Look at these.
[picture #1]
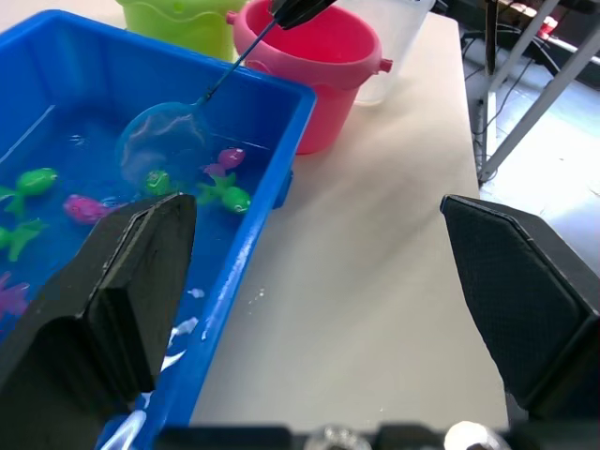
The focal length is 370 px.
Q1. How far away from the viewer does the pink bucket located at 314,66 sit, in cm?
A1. Its depth is about 25.7 centimeters.

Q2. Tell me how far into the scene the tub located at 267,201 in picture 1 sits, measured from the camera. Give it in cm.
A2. 19.2 centimeters, roughly.

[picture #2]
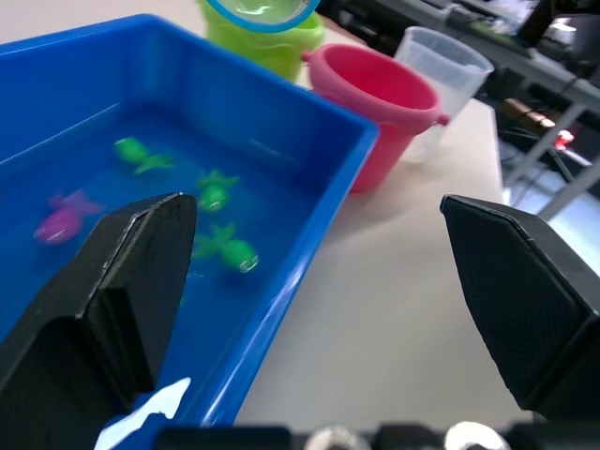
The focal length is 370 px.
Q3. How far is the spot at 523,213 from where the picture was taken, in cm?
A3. Close to 7.6 centimeters.

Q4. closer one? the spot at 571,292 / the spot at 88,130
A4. It's the spot at 571,292.

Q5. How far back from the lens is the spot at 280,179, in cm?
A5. Close to 27.9 centimeters.

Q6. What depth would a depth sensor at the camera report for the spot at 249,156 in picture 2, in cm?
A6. Somewhere near 27.9 centimeters.

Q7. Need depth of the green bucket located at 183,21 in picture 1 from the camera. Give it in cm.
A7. Depth: 30.8 centimeters.

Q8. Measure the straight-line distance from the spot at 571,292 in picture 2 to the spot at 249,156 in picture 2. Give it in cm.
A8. Approximately 24.3 centimeters.

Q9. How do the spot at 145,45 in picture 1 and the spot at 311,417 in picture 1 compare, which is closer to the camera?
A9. Should be the spot at 311,417 in picture 1.

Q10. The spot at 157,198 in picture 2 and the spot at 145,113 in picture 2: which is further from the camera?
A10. The spot at 145,113 in picture 2 is more distant.

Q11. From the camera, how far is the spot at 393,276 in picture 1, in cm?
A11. The depth is 26.5 centimeters.

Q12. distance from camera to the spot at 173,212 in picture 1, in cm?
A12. Its depth is about 7.9 centimeters.

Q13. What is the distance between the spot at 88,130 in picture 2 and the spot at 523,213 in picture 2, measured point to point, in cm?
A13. About 25.6 centimeters, straight-line.

